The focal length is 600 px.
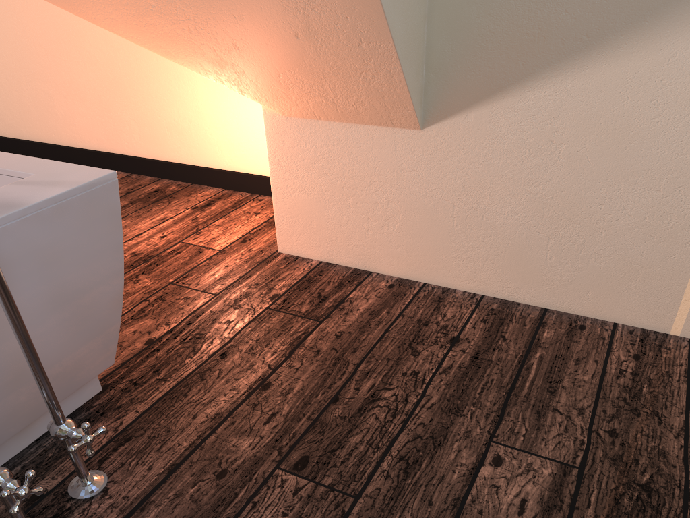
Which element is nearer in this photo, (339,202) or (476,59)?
(476,59)

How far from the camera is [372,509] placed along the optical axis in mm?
1314

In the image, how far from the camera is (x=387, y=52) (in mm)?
1579

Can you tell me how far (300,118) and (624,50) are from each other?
3.31 ft

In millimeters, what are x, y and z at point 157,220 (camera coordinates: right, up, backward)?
(-856, 286, -2723)

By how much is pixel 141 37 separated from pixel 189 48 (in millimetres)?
175

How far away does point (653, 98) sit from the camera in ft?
5.00

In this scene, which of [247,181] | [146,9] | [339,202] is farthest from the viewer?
[247,181]

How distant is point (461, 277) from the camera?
2.07m

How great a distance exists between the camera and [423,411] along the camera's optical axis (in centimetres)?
157

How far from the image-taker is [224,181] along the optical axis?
3039 millimetres

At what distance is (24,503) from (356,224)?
4.32 feet

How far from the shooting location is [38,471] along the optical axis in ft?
4.69

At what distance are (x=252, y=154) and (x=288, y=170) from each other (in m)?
0.80

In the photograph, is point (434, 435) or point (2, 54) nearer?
point (434, 435)

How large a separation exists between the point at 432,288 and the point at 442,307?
13 cm

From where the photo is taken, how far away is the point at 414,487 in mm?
1361

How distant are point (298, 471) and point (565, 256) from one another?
41.3 inches

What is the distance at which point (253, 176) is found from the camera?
293 centimetres

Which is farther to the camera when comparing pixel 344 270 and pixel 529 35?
pixel 344 270

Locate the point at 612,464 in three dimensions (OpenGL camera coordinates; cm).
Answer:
(63, -42, -140)

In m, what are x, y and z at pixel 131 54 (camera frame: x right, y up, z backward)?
(-1.05, 1.12, -2.93)

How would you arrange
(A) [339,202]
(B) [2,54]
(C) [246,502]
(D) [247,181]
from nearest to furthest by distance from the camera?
(C) [246,502], (A) [339,202], (D) [247,181], (B) [2,54]
